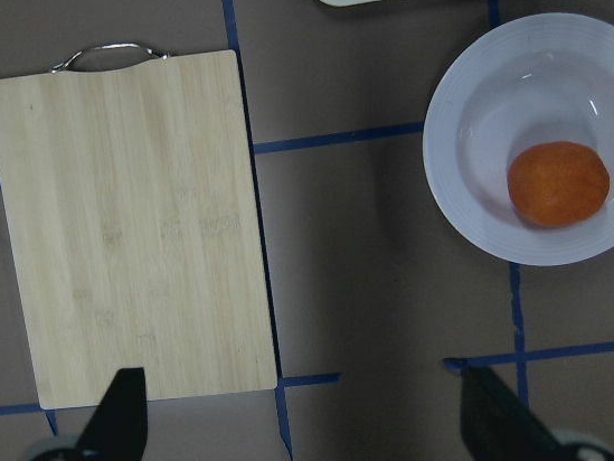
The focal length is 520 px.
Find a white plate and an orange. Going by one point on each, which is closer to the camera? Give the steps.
White plate: at (532, 83), depth ≈ 47.2 cm
Orange: at (558, 180), depth ≈ 42.9 cm
Compare the depths: 42.9 < 47.2
Closer to the camera: orange
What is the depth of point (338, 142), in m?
0.49
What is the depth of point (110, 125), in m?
0.49
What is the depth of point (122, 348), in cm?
52.1
